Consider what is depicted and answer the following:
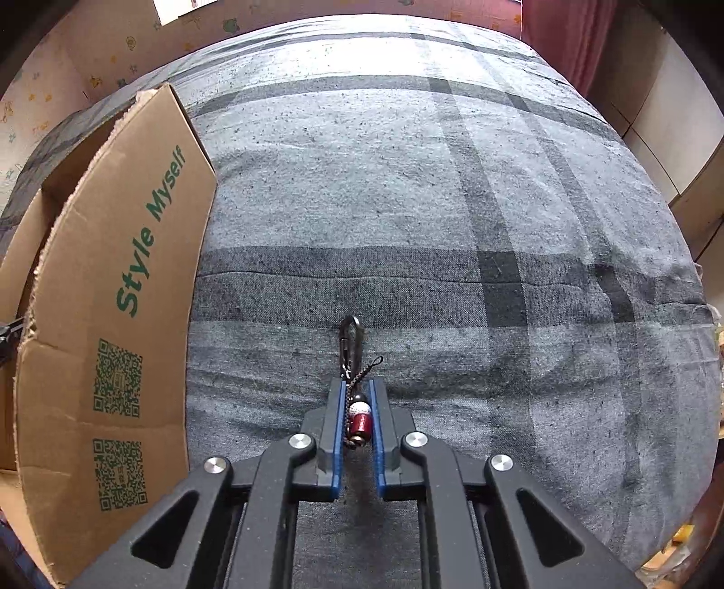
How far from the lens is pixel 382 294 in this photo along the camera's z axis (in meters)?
0.16

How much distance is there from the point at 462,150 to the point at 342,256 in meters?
0.16

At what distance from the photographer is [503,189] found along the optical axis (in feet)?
0.61

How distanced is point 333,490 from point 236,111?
388 millimetres

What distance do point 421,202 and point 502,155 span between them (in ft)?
0.36

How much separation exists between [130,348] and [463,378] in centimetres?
17.6

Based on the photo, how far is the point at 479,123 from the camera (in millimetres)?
224

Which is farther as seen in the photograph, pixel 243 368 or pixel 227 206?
pixel 227 206

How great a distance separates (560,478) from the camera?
110 mm

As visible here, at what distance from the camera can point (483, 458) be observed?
124 mm

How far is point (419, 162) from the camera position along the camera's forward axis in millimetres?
200

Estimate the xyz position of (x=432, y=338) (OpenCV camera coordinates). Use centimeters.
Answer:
(4.1, 1.3, 15.0)

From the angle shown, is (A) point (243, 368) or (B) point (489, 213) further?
(B) point (489, 213)

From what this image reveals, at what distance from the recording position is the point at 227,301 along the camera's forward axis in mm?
164

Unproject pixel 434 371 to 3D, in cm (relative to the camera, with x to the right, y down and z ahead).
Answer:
(4.1, 3.0, 14.3)

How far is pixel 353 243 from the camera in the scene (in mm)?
175
